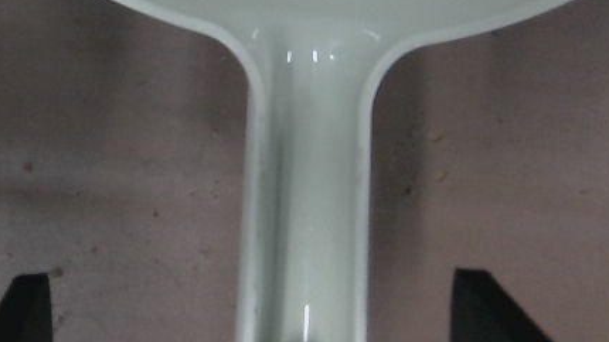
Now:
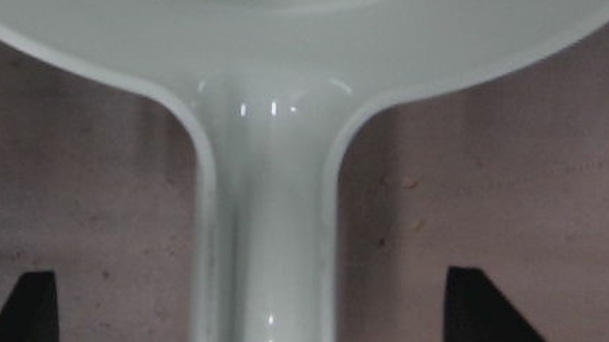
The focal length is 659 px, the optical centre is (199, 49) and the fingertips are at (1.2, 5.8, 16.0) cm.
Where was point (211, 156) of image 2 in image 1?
[263, 94]
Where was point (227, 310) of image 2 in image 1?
[271, 250]
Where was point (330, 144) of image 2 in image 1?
[363, 87]
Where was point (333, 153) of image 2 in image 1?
[366, 95]
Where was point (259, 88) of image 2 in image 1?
[302, 35]
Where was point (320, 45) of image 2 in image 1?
[356, 3]
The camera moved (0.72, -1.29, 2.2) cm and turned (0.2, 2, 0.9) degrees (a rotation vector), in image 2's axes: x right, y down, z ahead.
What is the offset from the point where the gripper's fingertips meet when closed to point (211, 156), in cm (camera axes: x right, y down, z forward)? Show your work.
Match in image 1: (263, 94)
Lens distortion: small
With the camera's turn undone = (263, 94) rotated by (-0.2, -2, -0.9) degrees = (241, 95)
Shift in y = 95 - 156 = -61 px
Pixels from centre = 95 - 49 = 46 px
Depth = (focal length * move down - pixels from centre * move ahead) / shift = (659 * (-1.29) - 46 * 2.2) / (-61) = (-850.11 - 101.2) / (-61) = -951.31 / (-61) = 15.6 cm
Right of the camera = (x - centre x) * depth / focal length = (211 - 199) * 15.6 / 659 = 0.3 cm
Down from the camera = (y - centre y) * depth / focal length = (156 - 49) * 15.6 / 659 = 2.5 cm
Offset = (right, down, depth) - fingertips = (0.3, 2.5, 15.6) - (1.2, 5.8, 16.0) = (-0.9, -3.3, -0.4) cm
Between the fingers? no
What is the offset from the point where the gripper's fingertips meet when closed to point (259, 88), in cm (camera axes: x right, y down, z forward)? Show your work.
Match in image 1: (302, 35)
Lens distortion: small
With the camera's turn undone = (302, 35) rotated by (-0.2, -2, -0.9) degrees = (278, 36)
Shift in y = 36 - 88 = -52 px
Pixels from centre = 36 - 49 = -13 px
Depth = (focal length * move down - pixels from centre * move ahead) / shift = (659 * (-1.29) - (-13) * 2.2) / (-52) = (-850.11 - (-28.6)) / (-52) = -821.51 / (-52) = 15.8 cm
Right of the camera = (x - centre x) * depth / focal length = (259 - 199) * 15.8 / 659 = 1.4 cm
Down from the camera = (y - centre y) * depth / focal length = (88 - 49) * 15.8 / 659 = 0.9 cm
Offset = (right, down, depth) - fingertips = (1.4, 0.9, 15.8) - (1.2, 5.8, 16.0) = (0.2, -4.9, -0.2) cm
Between the fingers? no
